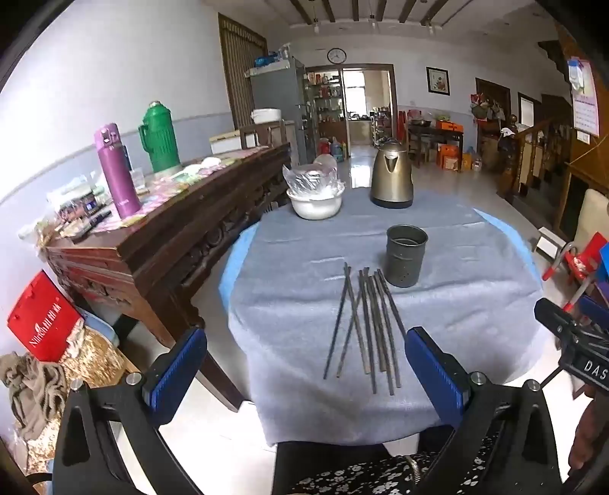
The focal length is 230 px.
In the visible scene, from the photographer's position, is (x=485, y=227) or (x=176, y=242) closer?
(x=176, y=242)

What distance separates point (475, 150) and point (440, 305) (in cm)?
518.5

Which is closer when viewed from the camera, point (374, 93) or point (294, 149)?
point (294, 149)

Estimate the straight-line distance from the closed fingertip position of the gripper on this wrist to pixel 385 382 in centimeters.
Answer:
23.4

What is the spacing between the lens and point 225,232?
64.4cm

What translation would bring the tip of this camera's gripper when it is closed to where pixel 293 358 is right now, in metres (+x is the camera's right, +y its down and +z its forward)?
(-0.016, 0.114, 0.209)

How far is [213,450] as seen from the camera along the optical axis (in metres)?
0.641

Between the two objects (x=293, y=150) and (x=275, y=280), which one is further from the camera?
(x=293, y=150)

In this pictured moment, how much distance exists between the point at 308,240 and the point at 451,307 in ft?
1.285

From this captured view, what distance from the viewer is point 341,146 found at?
161.53 inches

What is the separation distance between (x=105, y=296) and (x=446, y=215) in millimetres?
1073

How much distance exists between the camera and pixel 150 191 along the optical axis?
1.920 feet

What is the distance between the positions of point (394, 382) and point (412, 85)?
5024 millimetres

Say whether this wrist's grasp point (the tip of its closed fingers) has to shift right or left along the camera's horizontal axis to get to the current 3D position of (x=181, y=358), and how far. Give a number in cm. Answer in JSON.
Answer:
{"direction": "left", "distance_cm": 5.1}

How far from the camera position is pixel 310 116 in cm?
317.5

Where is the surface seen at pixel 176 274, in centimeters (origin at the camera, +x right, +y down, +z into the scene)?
(-27.7, 2.8, 45.3)

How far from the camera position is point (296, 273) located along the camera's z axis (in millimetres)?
511

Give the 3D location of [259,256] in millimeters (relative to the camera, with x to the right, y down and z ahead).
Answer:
(-114, -12, 585)

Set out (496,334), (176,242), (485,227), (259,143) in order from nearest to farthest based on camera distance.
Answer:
(496,334) < (176,242) < (485,227) < (259,143)

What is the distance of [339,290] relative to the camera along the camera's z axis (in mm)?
453

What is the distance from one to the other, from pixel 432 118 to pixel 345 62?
6.687 ft

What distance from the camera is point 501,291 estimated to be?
0.368 meters

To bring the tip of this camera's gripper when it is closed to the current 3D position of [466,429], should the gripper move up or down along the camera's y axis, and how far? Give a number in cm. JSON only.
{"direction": "down", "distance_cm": 1.7}

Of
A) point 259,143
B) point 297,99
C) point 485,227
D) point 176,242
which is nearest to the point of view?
point 176,242

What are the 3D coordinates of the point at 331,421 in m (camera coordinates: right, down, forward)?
(0.037, 0.217, 0.262)

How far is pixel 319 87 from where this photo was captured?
12.135 ft

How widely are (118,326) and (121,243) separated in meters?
1.287
